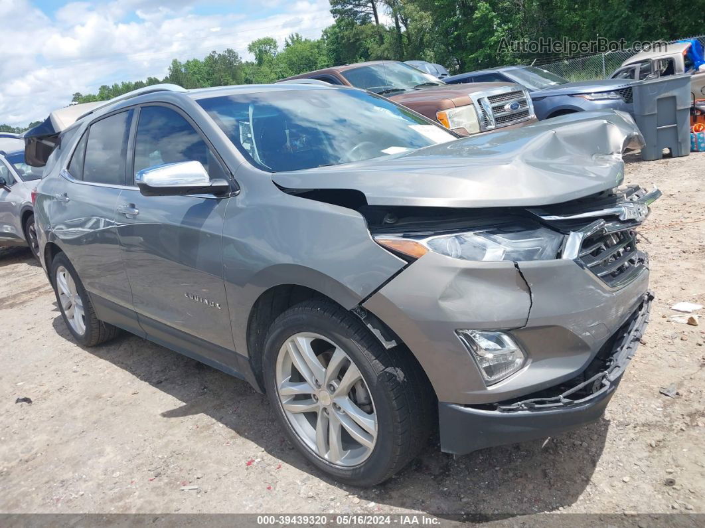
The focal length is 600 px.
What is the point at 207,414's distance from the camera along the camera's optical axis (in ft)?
11.9

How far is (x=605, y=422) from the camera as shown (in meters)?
2.97

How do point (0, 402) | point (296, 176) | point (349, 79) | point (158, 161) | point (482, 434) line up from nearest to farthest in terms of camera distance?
point (482, 434)
point (296, 176)
point (158, 161)
point (0, 402)
point (349, 79)

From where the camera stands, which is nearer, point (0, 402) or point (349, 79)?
point (0, 402)

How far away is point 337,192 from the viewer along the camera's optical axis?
2580 millimetres

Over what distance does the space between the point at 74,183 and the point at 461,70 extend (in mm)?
36673

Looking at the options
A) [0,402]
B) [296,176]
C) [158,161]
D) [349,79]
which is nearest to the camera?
[296,176]

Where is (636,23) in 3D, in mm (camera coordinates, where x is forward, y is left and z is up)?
(26344, -12553, 10605)

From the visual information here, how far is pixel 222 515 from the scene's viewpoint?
2693 mm

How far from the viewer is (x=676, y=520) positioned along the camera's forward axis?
227cm

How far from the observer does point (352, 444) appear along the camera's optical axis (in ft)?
8.96

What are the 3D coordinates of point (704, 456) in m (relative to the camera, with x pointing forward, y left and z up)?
(2.60, -1.53, -0.84)

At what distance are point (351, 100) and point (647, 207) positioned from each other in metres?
1.99

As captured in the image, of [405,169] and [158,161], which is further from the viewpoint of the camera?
[158,161]

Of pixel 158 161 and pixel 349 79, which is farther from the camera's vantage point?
pixel 349 79

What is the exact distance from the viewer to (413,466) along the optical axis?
9.24 ft

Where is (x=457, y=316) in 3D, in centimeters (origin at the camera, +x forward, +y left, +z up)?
(217, -38, -19)

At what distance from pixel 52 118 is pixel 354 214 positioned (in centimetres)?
840

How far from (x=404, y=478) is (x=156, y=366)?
2474mm

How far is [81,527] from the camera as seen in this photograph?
276 centimetres

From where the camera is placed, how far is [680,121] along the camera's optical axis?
31.1 ft

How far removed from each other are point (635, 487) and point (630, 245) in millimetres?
1035

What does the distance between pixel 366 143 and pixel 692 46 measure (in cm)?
1471
